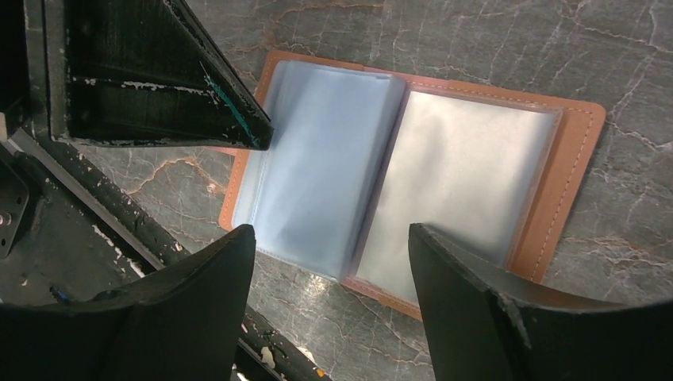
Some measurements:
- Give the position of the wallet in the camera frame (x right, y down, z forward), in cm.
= (3.2, -1.9, 16.0)
